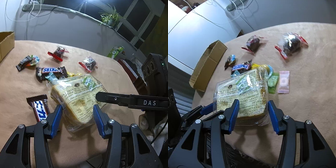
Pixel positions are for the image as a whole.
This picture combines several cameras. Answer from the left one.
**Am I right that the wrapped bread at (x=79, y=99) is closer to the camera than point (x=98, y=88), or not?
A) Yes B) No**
A

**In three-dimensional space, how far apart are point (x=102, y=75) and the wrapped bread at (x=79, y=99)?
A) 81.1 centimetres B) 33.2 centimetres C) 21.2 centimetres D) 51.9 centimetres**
C

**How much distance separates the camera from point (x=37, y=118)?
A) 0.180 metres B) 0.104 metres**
B

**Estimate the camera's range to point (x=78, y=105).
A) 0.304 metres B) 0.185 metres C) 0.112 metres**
C

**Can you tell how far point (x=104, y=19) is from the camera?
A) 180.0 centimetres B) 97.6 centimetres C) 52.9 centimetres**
C

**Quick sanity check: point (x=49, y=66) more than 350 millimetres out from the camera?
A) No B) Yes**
A

